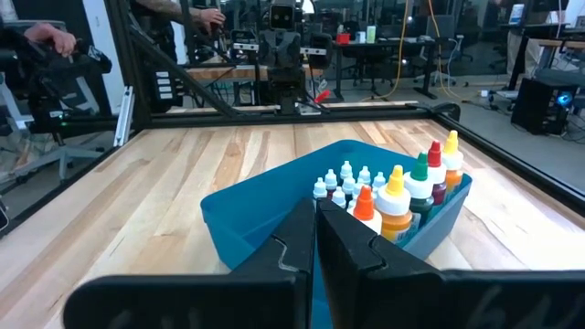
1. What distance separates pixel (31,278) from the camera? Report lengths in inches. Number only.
11.8
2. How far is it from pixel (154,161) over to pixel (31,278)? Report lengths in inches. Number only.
12.3
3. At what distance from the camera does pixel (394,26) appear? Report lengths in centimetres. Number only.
320.8
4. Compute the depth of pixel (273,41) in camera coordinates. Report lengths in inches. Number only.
21.0
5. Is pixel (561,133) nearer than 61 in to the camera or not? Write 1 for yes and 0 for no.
0
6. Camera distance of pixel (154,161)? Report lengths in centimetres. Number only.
58.8
